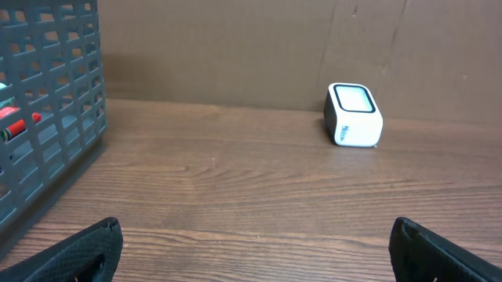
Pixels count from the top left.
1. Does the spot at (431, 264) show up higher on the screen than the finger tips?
No.
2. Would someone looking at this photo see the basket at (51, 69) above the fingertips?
Yes.
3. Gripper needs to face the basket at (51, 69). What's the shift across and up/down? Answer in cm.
Left: 21.9cm, then up: 2.2cm.
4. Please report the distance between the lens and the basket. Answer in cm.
27.5cm.
